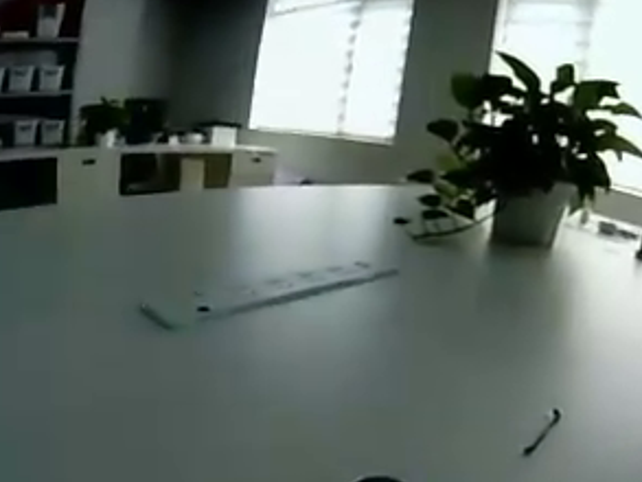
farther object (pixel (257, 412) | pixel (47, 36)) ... pixel (47, 36)
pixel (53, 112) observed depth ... 4.27 metres
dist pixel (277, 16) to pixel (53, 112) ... 2.53 metres
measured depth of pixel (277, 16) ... 3.98 metres
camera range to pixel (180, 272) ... 0.45 metres
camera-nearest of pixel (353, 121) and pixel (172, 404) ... pixel (172, 404)
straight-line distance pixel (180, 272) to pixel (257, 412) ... 0.25 metres
